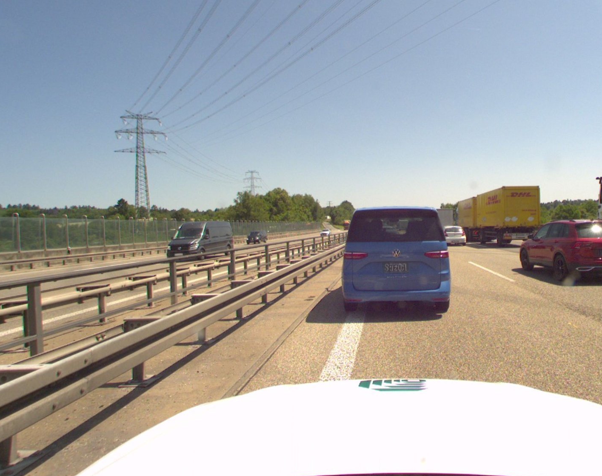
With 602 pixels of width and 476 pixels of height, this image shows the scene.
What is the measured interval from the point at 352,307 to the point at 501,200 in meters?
22.8

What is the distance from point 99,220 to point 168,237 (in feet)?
34.5

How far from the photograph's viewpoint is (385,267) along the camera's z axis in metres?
6.70

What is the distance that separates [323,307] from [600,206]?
11.6 metres

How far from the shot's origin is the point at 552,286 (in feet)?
29.6

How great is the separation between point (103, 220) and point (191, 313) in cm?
3758

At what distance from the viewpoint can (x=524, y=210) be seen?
978 inches

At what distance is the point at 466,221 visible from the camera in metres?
36.9

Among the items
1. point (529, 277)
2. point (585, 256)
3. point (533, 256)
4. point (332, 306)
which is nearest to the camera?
point (332, 306)

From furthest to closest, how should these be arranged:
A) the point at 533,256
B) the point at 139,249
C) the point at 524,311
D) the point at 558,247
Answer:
the point at 139,249, the point at 533,256, the point at 558,247, the point at 524,311

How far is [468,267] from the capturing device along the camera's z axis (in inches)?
550

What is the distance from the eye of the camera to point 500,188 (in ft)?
83.5

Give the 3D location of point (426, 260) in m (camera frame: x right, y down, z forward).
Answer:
(2.10, 0.37, 6.52)

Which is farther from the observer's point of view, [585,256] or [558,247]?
[558,247]

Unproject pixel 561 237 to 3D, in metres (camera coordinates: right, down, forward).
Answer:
(6.91, 0.00, 9.75)

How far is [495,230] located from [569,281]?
2151cm

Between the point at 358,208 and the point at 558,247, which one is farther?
the point at 558,247

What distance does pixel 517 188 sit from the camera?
24.9m

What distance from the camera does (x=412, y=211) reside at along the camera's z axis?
261 inches

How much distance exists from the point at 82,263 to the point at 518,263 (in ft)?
102

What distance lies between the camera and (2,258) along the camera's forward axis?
29.9 m

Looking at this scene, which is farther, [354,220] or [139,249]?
[139,249]

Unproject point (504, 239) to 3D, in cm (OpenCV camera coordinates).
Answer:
(1373, 10, 2544)
